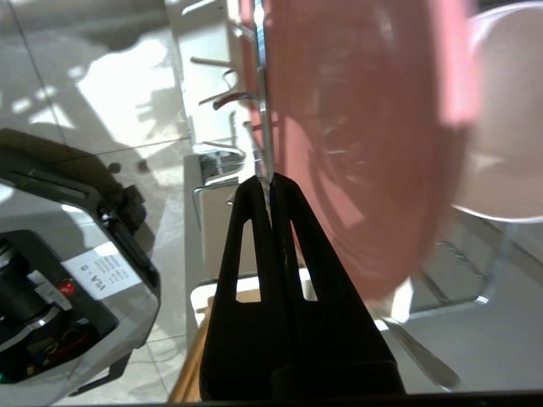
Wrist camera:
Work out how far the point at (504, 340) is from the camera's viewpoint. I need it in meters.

Around 0.300 m

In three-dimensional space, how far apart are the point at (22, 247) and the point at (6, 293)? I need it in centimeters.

Around 16.6 cm

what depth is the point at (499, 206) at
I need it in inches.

Around 8.7 in

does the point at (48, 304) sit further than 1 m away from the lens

No

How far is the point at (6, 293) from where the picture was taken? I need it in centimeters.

Around 64.9 cm

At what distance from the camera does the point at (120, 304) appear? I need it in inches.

Around 25.6 in

